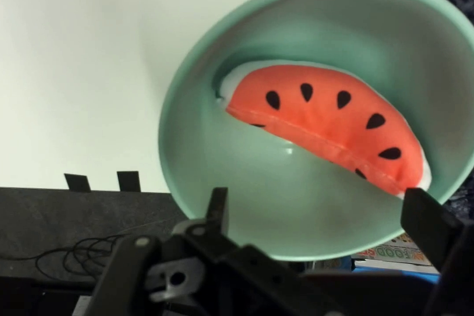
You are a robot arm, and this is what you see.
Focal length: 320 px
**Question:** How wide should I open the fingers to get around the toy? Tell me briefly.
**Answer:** Somewhere near 2.1 in.

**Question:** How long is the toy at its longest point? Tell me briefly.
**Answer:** Maybe 4.8 in.

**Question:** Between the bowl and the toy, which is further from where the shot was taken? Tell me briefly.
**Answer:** The bowl lies farther out.

